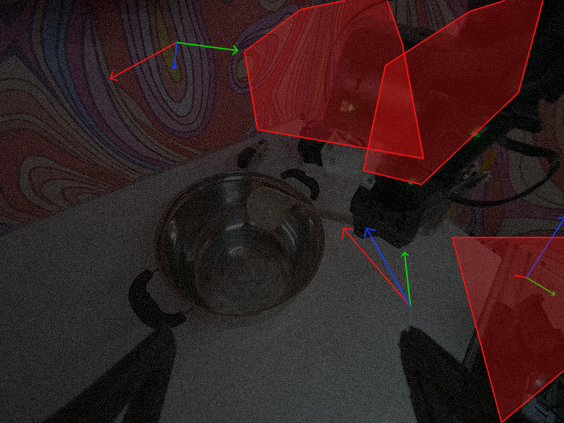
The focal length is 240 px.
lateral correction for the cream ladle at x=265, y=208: Left
